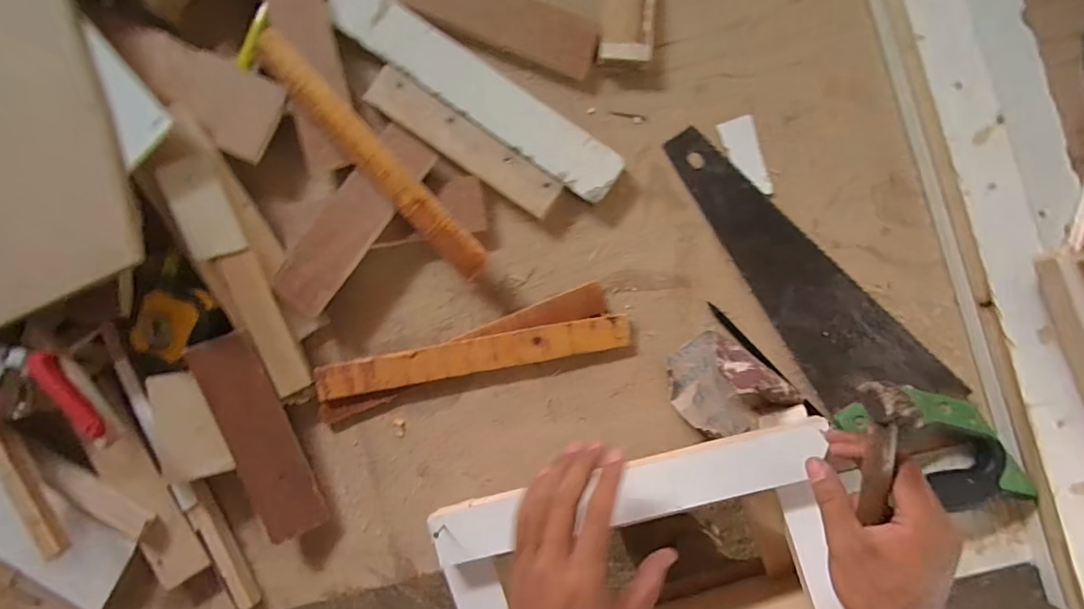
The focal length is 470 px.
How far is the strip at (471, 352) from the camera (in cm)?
45.3
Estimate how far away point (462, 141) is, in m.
0.445
